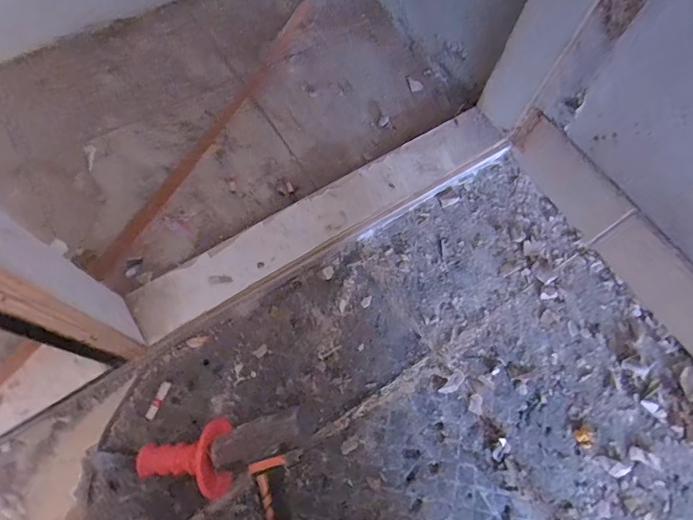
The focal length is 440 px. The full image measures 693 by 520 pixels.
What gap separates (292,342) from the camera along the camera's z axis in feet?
1.900

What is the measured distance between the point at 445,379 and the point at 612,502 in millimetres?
240

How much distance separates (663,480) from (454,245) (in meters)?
0.388

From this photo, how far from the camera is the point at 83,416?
521 mm

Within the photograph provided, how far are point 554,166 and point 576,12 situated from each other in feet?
0.772

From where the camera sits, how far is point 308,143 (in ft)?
2.222

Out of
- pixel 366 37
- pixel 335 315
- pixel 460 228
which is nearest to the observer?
pixel 335 315

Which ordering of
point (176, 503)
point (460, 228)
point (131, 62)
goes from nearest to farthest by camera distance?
1. point (176, 503)
2. point (460, 228)
3. point (131, 62)

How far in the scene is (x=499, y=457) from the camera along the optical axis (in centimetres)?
54.2

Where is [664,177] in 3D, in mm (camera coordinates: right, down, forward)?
(357, -92, 492)

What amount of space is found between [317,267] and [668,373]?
0.492 metres

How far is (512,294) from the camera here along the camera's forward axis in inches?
24.48

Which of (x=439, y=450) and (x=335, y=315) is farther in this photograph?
(x=335, y=315)

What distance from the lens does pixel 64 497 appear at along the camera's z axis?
0.488 meters

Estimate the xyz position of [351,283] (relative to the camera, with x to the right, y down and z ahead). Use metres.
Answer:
(0.007, 0.033, 0.616)

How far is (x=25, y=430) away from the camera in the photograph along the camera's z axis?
0.512 m

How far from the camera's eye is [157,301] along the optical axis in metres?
0.548

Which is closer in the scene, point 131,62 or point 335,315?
point 335,315

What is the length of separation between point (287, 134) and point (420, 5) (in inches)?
11.98

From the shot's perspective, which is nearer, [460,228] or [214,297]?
[214,297]

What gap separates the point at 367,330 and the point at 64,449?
1.259 feet

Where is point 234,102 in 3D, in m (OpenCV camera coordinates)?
(-0.182, -0.255, 0.713)

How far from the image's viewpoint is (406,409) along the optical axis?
553mm
